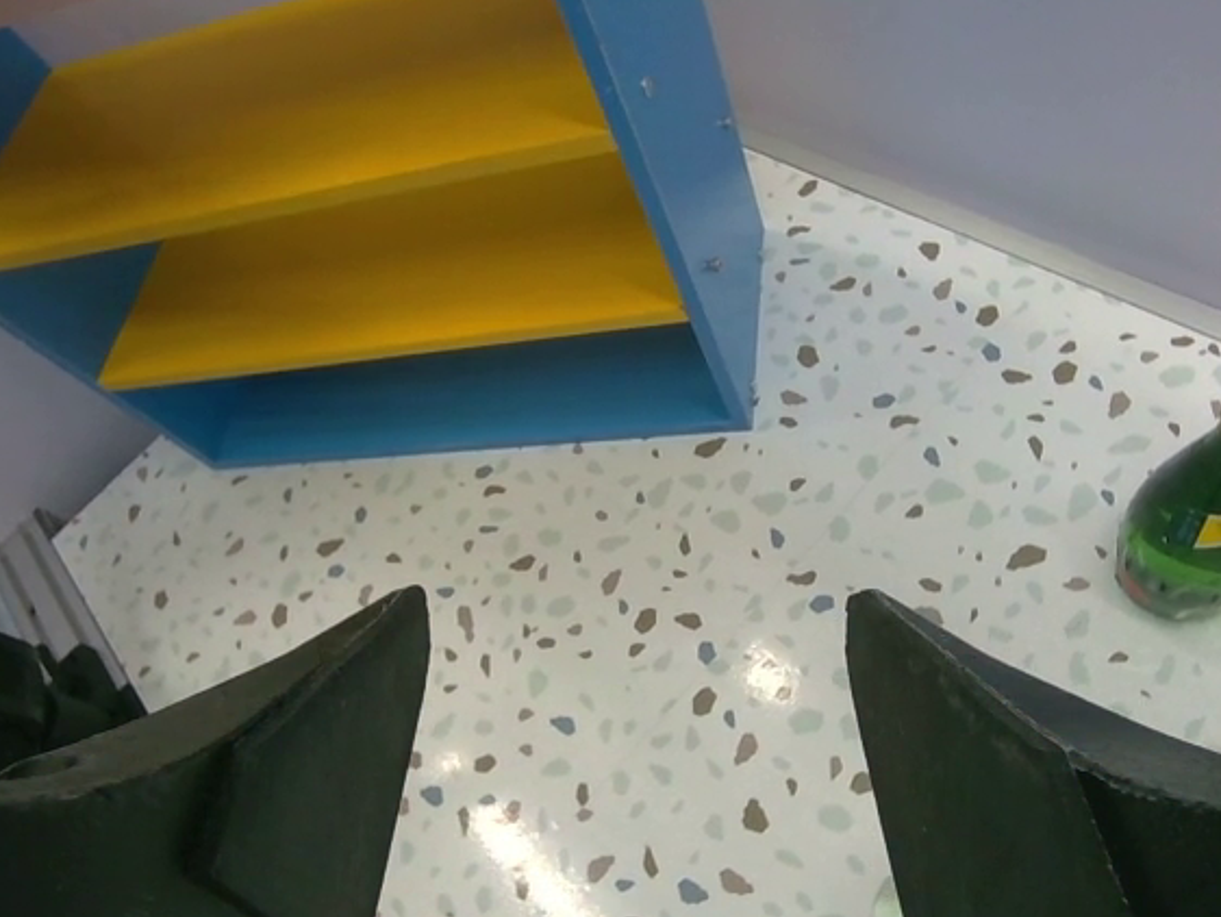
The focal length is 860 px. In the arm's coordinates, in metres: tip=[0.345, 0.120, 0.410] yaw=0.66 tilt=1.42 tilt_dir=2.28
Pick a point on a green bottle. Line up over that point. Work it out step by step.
Green bottle: at (1206, 516)
Going straight down, the gripper lands at: (859, 884)
Error right in the image ≈ 0.187 m
Error up in the image ≈ 0.135 m
Image right, in the arm's axes = (cos(yaw), sin(yaw)) = (cos(0.66), sin(0.66)) = (0.790, 0.613)
Image up, in the arm's axes = (-sin(yaw), cos(yaw)) = (-0.613, 0.790)
Move = error right × image right + error up × image up = 0.187 × (0.790, 0.613) + 0.135 × (-0.613, 0.790) = (0.065, 0.221) m
Goal = tip + move = (0.345, 0.120) + (0.065, 0.221) = (0.410, 0.341) m
Distance to move = √(0.065² + 0.221²) = 0.230 m
Lined up already (within 0.02 m)? 0.230 ≥ 0.02, so no
